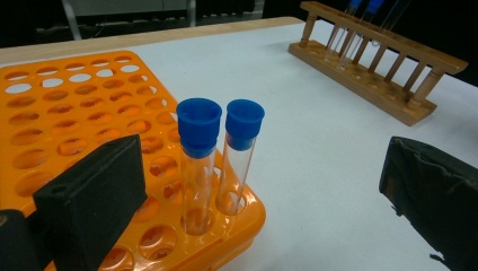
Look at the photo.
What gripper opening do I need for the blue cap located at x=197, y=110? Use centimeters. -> Roughly 1.4 centimeters.
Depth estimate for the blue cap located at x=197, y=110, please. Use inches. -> About 3.6 inches.
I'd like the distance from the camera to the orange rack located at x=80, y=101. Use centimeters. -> Roughly 19.9 centimeters.
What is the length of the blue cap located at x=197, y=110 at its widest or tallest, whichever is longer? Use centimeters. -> It comes to about 2.3 centimeters.
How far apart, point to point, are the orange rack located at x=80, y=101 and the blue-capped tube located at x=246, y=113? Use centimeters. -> Best guess: 16.2 centimeters.
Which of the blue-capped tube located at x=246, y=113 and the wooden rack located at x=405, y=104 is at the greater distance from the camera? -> That's the wooden rack.
